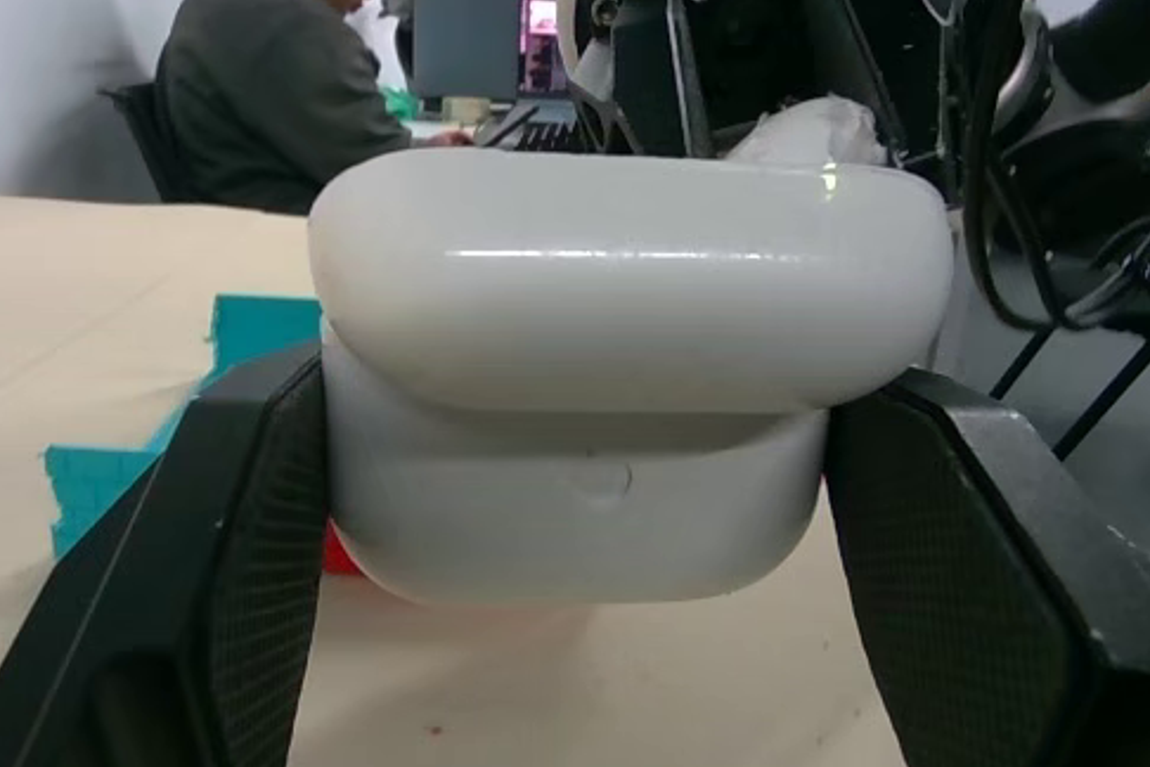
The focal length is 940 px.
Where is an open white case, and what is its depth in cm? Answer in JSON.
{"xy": [632, 368], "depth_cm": 7.7}
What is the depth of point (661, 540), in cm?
8.9
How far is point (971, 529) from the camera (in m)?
0.068
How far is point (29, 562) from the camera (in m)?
0.282
